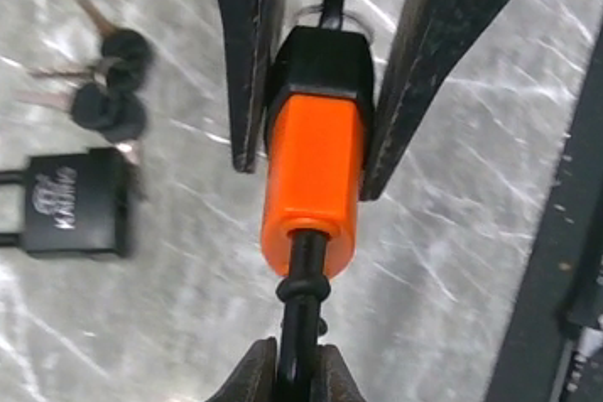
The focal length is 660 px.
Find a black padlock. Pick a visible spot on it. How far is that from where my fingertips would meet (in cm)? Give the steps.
Where the fingertips would meet: pixel (301, 358), depth ≈ 14.9 cm
Black padlock: pixel (76, 206), depth ≈ 32.8 cm
Ahead = object depth - fingertip depth = 32.8 - 14.9 = 17.9 cm
Right of the fingertips ≈ -11.9 cm
Down from the fingertips ≈ -5.4 cm
Total distance = √(ahead² + right² + down²) = √(17.9² + (-11.9)² + (-5.4)²) = 22.2 cm
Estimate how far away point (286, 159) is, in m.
0.130
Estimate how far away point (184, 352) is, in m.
0.343
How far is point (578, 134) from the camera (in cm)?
38.5
